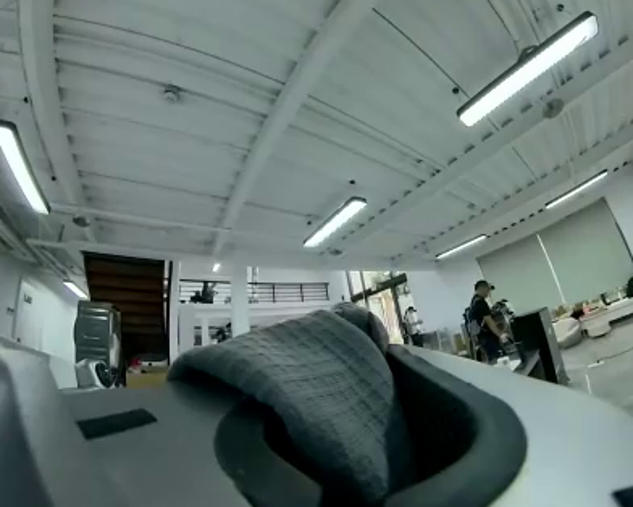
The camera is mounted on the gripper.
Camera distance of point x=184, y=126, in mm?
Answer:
Maybe 1784 mm.
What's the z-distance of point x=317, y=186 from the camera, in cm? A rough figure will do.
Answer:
Looks like 273 cm.
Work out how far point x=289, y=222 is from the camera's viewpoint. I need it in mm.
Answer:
That's 3477 mm.
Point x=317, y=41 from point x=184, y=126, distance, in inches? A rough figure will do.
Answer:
Roughly 49 in in a straight line.
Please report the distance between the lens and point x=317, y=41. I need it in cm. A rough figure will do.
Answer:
I'd estimate 114 cm.
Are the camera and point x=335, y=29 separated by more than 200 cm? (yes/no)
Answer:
no
